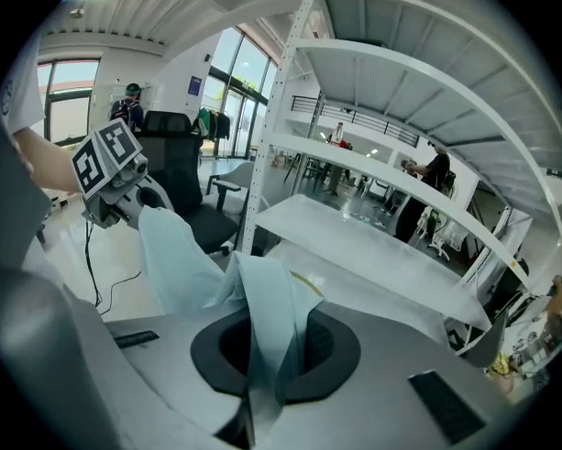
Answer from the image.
Please report the distance between the lens and the point at (382, 295).
A) 983mm B) 531mm
A
Quick sanity check: the point at (286, 234) more than 300mm out from the camera?
A) Yes B) No
A
Could you figure out which of the point at (209, 113) and the point at (192, 148) is farther away?
A) the point at (209, 113) B) the point at (192, 148)
A
